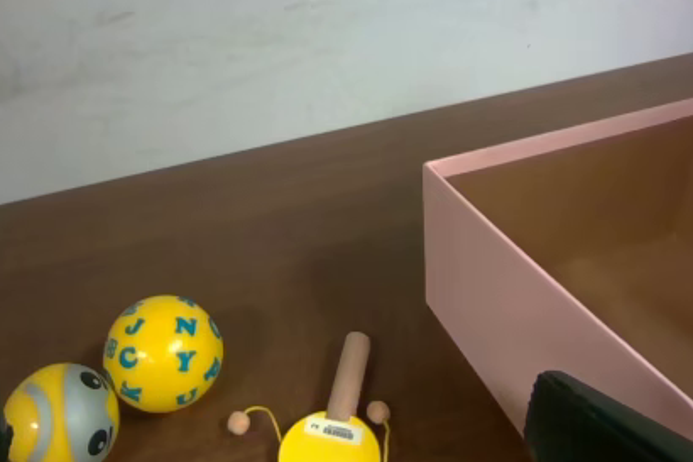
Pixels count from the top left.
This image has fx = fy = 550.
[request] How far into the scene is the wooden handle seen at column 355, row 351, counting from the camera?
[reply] It's roughly 12.3 in from the lens.
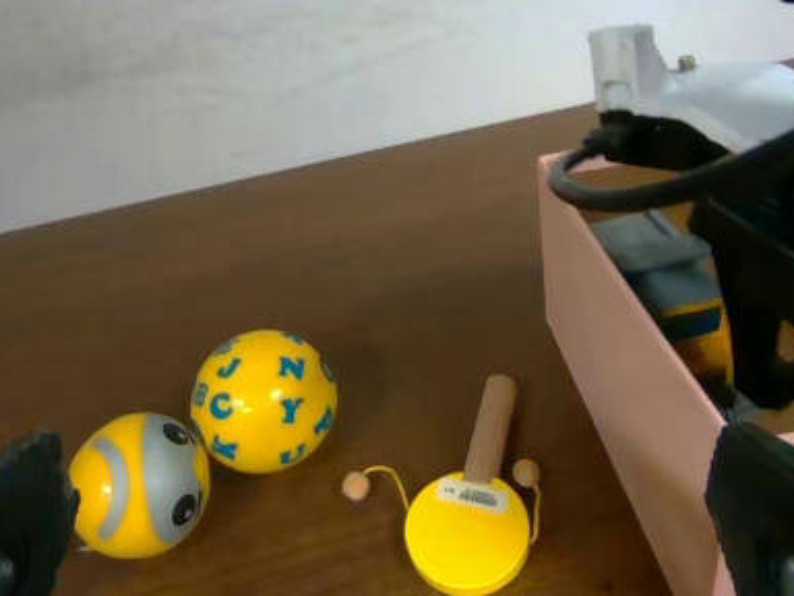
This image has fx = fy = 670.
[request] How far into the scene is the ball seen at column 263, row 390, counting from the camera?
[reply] It's roughly 11.1 in from the lens.
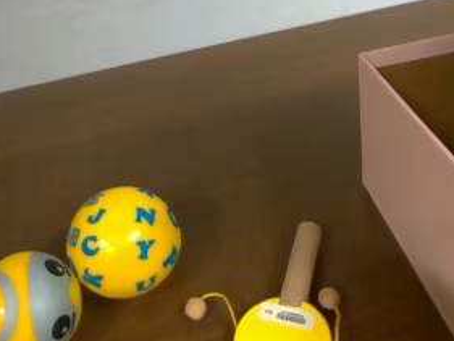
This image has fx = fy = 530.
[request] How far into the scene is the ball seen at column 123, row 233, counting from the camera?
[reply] It's roughly 11.1 in from the lens.
